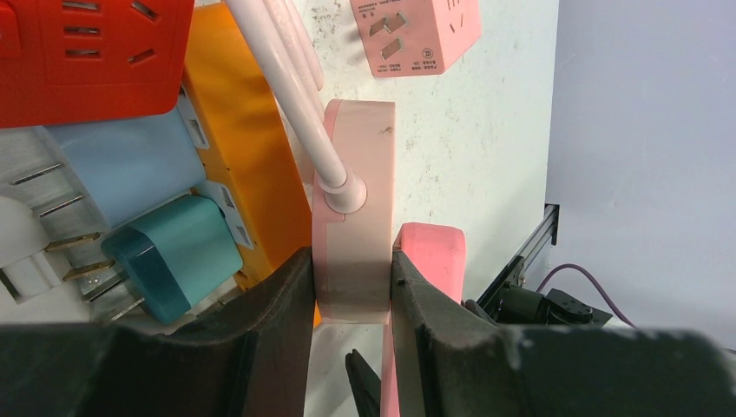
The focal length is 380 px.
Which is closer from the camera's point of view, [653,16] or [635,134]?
[653,16]

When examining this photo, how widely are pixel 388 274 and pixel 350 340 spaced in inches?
7.67

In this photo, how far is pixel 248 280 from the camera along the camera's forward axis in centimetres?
19.5

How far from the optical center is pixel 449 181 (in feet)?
1.29

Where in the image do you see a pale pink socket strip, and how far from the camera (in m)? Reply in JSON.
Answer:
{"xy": [354, 199], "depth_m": 0.123}

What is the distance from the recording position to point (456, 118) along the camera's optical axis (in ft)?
1.26

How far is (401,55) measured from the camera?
246 millimetres

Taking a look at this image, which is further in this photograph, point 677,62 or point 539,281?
point 539,281

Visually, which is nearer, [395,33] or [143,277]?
[143,277]

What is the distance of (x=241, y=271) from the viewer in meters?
0.19

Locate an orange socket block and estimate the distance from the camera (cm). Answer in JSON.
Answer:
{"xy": [234, 130], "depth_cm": 14.5}

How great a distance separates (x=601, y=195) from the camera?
704mm

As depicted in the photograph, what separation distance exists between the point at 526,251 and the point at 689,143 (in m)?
0.30

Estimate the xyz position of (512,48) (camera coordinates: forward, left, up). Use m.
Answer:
(0.463, -0.182, 0.205)

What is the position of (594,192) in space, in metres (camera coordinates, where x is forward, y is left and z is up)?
(0.711, -0.437, 0.040)

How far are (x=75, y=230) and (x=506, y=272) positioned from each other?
56.6 centimetres

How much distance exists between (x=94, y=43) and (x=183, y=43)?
24 mm

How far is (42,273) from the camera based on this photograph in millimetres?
135

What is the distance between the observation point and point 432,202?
0.37m
